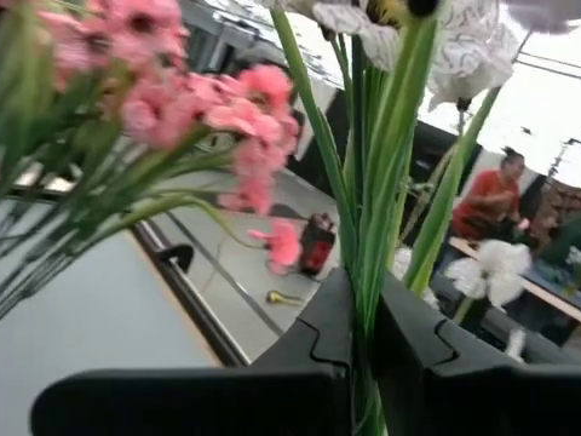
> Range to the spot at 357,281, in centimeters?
9.1 cm.
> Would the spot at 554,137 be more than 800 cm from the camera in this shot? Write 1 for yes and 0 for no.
0
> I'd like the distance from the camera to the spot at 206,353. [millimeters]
565 mm.
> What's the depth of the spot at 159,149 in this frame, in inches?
10.0 in.
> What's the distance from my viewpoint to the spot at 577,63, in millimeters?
3613 mm.
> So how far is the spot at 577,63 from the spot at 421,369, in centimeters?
476.5 cm.
